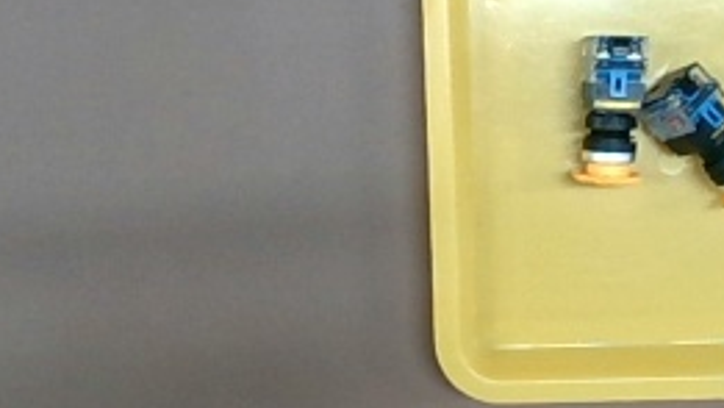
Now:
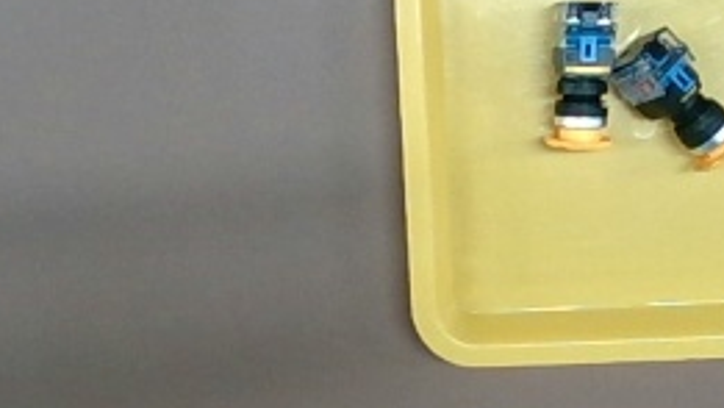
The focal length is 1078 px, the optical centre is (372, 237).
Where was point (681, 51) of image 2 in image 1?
[711, 87]
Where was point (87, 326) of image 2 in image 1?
[104, 355]
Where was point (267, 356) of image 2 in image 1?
[286, 389]
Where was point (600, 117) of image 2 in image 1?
[629, 153]
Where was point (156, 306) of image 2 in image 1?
[175, 336]
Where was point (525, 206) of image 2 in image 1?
[550, 241]
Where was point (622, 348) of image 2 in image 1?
[648, 386]
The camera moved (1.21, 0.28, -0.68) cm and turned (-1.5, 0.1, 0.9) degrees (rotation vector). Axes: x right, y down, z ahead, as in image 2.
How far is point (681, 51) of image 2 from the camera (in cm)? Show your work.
Match in image 1: (711, 87)
Lens distortion: small
Without the rotation = (711, 87) rotated by (1.5, -0.1, -0.9) degrees = (708, 53)
Parallax in x = 708 − 681 = 27 px
Pixels from centre = 708 − 372 = 336 px
Depth = (focal length × move right − pixels from centre × move ahead) ÷ parallax = (1078 × 1.21 − 336 × (-0.68)) ÷ 27 = (1304.38 − (-228.48)) ÷ 27 = 1532.86 ÷ 27 = 56.8 cm
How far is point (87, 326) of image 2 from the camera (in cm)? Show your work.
Match in image 1: (104, 355)
Lens distortion: small
Without the rotation = (104, 355) rotated by (1.5, -0.1, -0.9) degrees = (104, 331)
Parallax in x = 104 − 87 = 17 px
Pixels from centre = 104 − 372 = -268 px
Depth = (focal length × move right − pixels from centre × move ahead) ÷ parallax = (1078 × 1.21 − (-268) × (-0.68)) ÷ 17 = (1304.38 − 182.24) ÷ 17 = 1122.14 ÷ 17 = 66.0 cm
